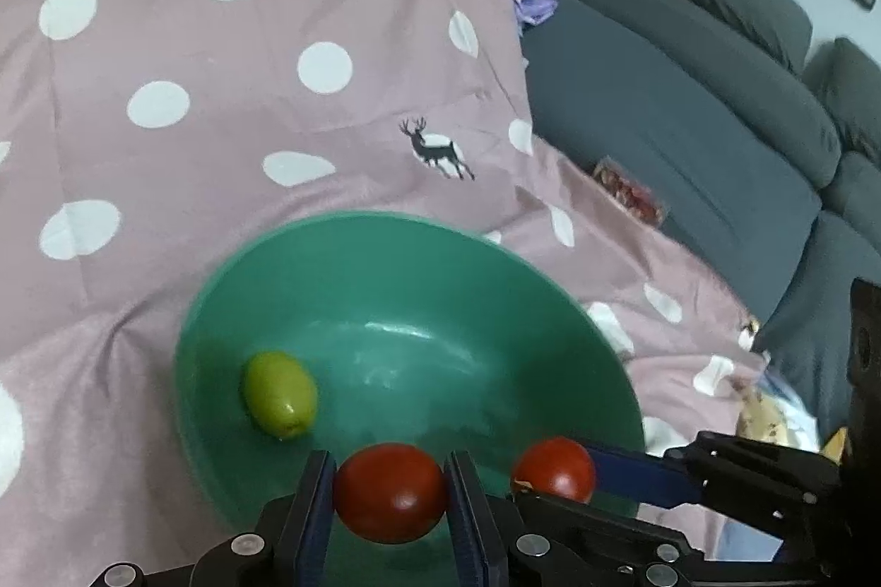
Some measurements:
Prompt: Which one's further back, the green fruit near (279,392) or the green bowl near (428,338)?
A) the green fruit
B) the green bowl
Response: B

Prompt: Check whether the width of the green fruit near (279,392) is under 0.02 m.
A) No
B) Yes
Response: A

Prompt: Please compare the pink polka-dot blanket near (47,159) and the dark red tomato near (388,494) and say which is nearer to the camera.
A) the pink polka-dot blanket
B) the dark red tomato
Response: B

